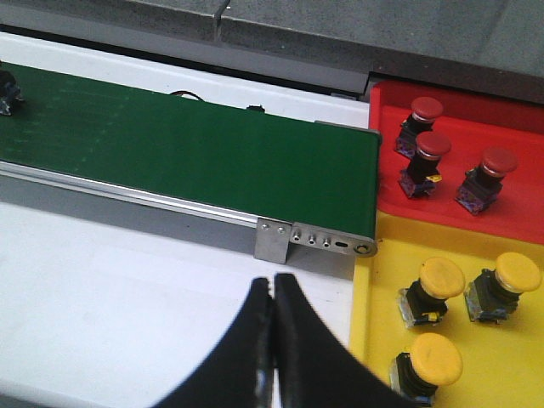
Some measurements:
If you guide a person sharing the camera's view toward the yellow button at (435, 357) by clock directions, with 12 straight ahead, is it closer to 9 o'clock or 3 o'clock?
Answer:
3 o'clock
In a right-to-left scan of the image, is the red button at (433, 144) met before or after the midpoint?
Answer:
before
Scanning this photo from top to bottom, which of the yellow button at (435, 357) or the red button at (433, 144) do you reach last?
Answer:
the yellow button
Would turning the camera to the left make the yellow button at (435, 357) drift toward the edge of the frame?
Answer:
yes
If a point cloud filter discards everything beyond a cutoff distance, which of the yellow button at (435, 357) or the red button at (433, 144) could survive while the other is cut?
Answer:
the yellow button
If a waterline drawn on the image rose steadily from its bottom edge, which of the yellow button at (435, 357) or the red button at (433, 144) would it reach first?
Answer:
the yellow button
